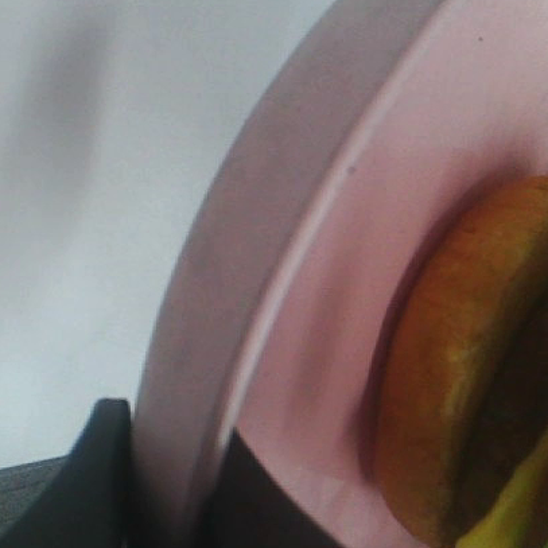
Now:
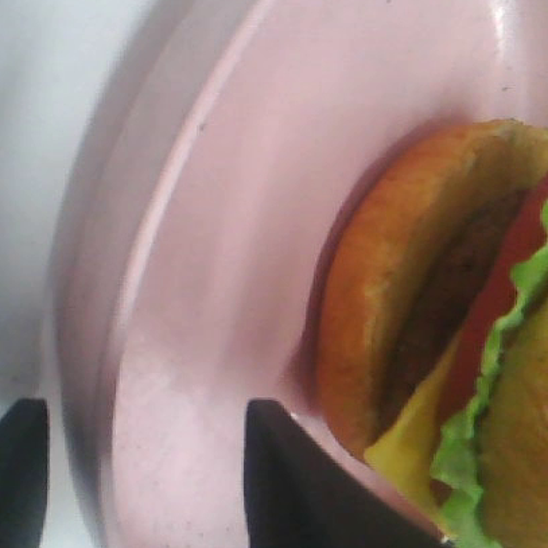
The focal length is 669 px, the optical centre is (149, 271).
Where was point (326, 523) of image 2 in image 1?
on the gripper
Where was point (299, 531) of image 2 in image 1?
on the gripper
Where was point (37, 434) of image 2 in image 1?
on the gripper
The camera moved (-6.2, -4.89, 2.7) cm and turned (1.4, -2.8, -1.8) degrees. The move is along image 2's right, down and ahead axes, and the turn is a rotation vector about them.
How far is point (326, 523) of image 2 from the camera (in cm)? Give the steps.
Same point in image 1: it moves with the camera, so can't triangulate
Estimated depth ≈ 8.4 cm
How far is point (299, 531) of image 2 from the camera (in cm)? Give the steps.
Same point in image 1: it moves with the camera, so can't triangulate
Estimated depth ≈ 9.5 cm
